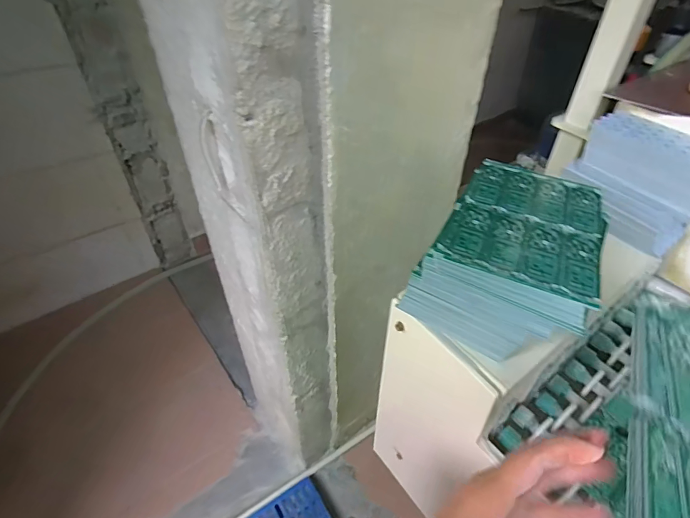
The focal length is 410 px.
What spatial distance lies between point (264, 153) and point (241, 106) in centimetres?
6.7

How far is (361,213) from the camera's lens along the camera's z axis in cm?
73.6

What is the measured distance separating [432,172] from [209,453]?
6.106 feet

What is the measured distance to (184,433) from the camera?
2.056 m

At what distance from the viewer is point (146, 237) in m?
2.126

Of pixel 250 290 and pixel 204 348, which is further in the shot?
pixel 204 348

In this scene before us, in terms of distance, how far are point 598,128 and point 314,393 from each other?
0.867 metres

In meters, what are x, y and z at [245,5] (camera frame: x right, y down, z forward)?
(-0.101, -0.260, 0.421)

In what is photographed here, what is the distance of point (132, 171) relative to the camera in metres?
1.802

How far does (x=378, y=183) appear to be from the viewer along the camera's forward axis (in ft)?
2.377

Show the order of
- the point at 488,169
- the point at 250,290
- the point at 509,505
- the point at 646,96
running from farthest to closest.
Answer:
the point at 250,290, the point at 646,96, the point at 488,169, the point at 509,505

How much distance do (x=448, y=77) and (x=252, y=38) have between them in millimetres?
373

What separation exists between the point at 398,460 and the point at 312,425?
23.61 inches

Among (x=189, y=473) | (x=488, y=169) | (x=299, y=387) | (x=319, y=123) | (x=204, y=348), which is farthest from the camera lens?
(x=204, y=348)

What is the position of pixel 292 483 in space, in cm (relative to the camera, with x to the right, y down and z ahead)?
(-16.8, 72.4, 133.3)

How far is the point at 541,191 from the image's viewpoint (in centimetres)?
39.8

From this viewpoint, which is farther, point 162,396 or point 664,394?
point 162,396

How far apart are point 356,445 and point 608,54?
1.307 m

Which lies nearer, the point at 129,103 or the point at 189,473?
the point at 129,103

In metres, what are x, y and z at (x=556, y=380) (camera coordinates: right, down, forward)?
(0.269, 0.154, 0.510)

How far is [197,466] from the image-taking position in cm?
198.5

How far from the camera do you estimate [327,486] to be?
132.6cm

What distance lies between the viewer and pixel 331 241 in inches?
29.12
